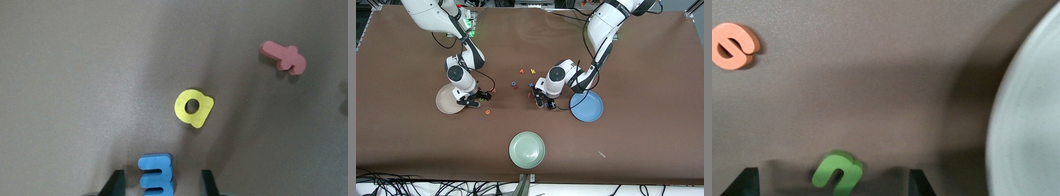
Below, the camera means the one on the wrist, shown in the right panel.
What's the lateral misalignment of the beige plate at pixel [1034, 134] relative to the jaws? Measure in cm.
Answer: Right: 10.8 centimetres
